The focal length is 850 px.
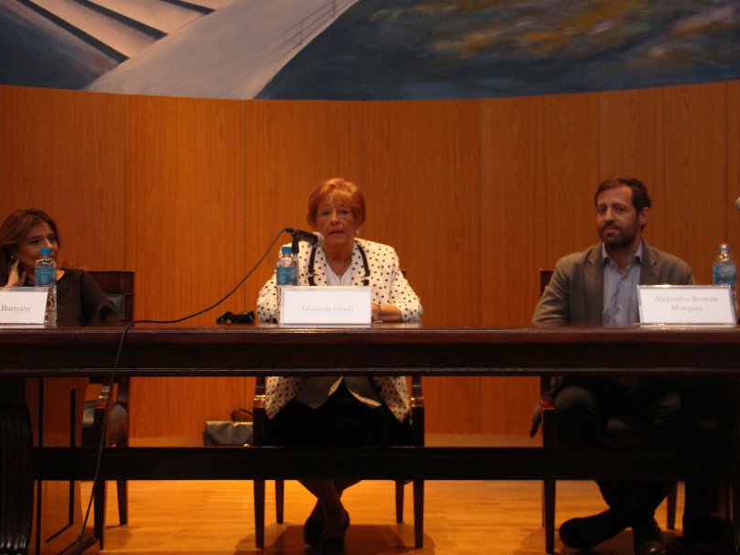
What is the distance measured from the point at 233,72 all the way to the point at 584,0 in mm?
2241

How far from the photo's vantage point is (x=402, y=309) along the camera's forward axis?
2.82m

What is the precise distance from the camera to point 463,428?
4761 millimetres

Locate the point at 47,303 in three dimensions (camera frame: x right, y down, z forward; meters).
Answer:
(-0.83, 0.07, 2.17)

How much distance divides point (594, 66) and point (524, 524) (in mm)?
3043

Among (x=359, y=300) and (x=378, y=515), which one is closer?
(x=359, y=300)

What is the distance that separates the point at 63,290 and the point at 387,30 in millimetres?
2972

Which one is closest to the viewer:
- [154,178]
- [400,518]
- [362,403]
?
[362,403]

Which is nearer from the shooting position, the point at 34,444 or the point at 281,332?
the point at 281,332

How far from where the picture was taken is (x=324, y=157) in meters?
4.86

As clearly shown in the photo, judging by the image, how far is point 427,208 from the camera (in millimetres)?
4824

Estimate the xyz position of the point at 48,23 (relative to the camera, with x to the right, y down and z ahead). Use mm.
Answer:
(-1984, -1567, 5216)

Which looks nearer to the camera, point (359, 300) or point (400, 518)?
point (359, 300)

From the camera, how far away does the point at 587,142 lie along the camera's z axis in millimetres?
4677

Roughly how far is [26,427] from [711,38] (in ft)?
14.6

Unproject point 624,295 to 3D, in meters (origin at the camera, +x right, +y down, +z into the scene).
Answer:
(0.93, 0.07, 3.14)

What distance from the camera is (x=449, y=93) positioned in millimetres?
5386

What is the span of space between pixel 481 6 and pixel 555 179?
4.54ft

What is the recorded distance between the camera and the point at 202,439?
15.7 ft

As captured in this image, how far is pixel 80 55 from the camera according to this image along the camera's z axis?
17.3 ft

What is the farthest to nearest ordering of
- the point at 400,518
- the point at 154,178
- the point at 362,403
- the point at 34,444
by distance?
the point at 154,178 → the point at 400,518 → the point at 362,403 → the point at 34,444

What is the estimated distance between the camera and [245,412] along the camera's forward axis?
4.78 metres

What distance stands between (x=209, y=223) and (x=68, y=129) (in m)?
0.91
